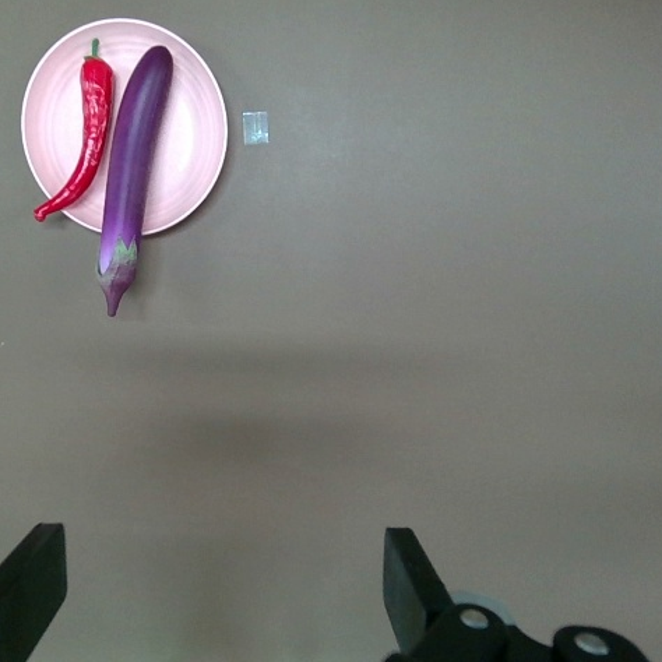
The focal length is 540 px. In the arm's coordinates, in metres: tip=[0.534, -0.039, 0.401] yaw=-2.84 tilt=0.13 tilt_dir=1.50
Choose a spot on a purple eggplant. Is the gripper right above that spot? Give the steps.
Purple eggplant: pixel (137, 124)
Going straight down, the gripper lands at: (270, 311)
Offset right in the picture ≈ -0.117 m
Offset up in the picture ≈ 0.179 m
Picture right, in the arm's axes = (cos(yaw), sin(yaw)) = (cos(-2.84), sin(-2.84)) = (-0.955, -0.297)
Picture up, in the arm's axes = (-sin(yaw), cos(yaw)) = (0.297, -0.955)
Move = offset right × picture right + offset up × picture up = -0.117 × (-0.955, -0.297) + 0.179 × (0.297, -0.955) = (0.165, -0.136) m
New position = tip + move = (0.534, -0.039) + (0.165, -0.136) = (0.699, -0.175) m
Distance to move = √(0.165² + (-0.136)²) = 0.214 m
Lined up (within 0.02 m)? 0.214 ≥ 0.02, so no
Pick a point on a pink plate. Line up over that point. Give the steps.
Pink plate: pixel (190, 152)
Going straight down, the gripper lands at: (270, 311)
Offset right in the picture ≈ -0.076 m
Offset up in the picture ≈ 0.158 m
Picture right, in the arm's axes = (cos(yaw), sin(yaw)) = (cos(-2.84), sin(-2.84)) = (-0.955, -0.297)
Picture up, in the arm's axes = (-sin(yaw), cos(yaw)) = (0.297, -0.955)
Move = offset right × picture right + offset up × picture up = -0.076 × (-0.955, -0.297) + 0.158 × (0.297, -0.955) = (0.120, -0.128) m
New position = tip + move = (0.534, -0.039) + (0.120, -0.128) = (0.654, -0.167) m
Distance to move = √(0.120² + (-0.128)²) = 0.175 m
Lined up already (within 0.02 m)? 0.175 ≥ 0.02, so no
